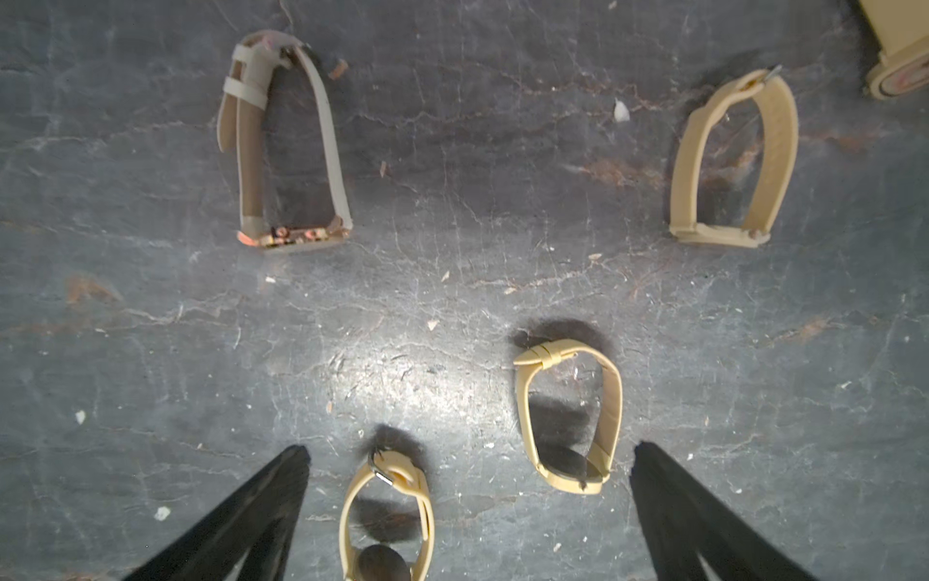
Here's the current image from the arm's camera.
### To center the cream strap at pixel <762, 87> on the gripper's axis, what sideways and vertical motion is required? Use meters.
Right: 0.128 m, then up: 0.095 m.

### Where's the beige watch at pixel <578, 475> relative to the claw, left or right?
Right.

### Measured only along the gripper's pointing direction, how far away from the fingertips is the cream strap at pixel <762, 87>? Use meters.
~0.099 m.

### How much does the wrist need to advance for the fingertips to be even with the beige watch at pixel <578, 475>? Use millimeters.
~45 mm.

